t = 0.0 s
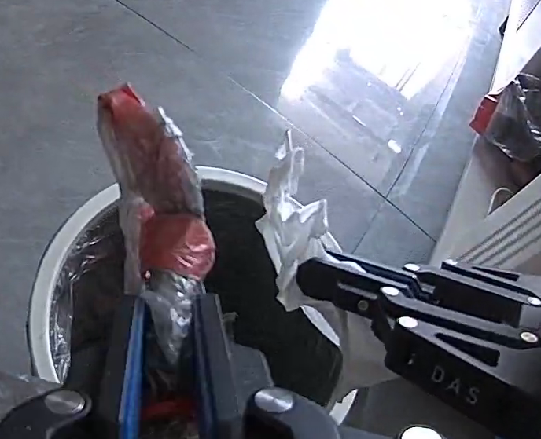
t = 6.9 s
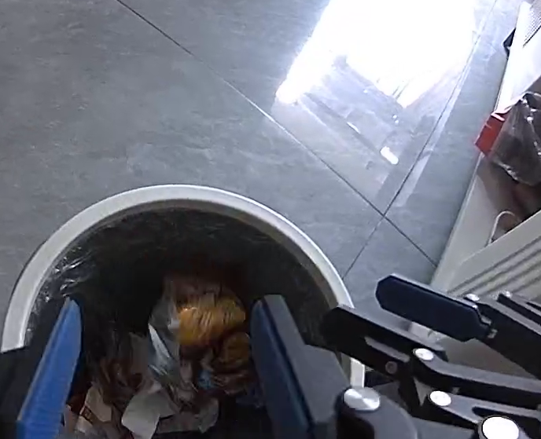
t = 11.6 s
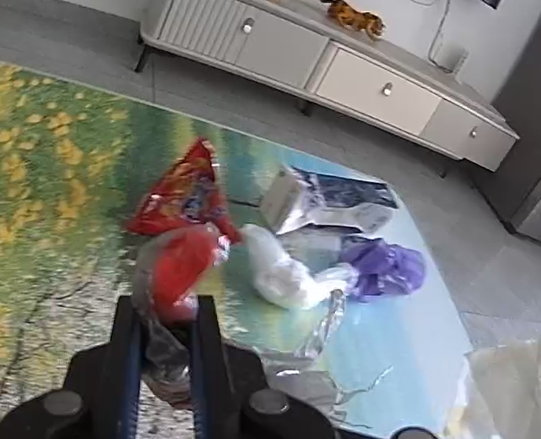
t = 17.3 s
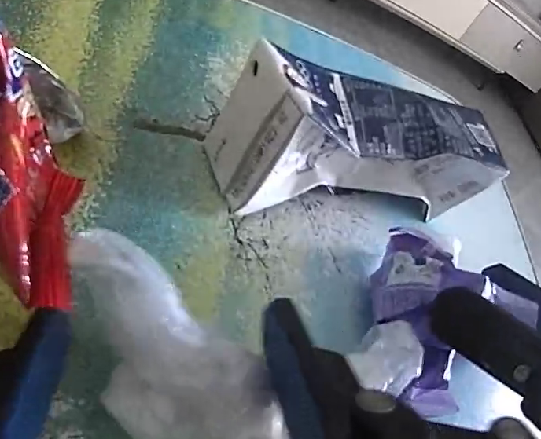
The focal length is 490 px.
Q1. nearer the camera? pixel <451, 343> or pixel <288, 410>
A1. Pixel <288, 410>

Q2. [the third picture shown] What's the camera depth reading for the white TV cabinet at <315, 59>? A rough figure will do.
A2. Approximately 1.70 metres

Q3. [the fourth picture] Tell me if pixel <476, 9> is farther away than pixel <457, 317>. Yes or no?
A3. Yes

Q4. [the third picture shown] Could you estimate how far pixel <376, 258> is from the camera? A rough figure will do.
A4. Approximately 0.39 metres

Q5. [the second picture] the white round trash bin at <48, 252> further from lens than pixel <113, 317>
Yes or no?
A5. No

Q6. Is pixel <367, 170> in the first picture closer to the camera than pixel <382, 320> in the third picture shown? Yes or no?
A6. No

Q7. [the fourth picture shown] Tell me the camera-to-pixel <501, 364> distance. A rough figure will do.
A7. Approximately 0.13 metres

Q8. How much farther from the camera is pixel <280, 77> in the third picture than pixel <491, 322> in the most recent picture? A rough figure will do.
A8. 1.59 metres

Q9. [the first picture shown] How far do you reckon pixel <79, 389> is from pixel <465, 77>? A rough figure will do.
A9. Approximately 1.16 metres

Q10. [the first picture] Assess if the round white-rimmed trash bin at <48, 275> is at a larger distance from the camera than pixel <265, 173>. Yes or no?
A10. No

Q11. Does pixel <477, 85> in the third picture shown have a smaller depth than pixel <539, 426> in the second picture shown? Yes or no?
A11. No

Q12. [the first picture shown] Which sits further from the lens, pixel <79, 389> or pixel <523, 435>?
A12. Pixel <523, 435>

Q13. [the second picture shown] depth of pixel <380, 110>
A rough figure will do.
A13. Approximately 0.88 metres

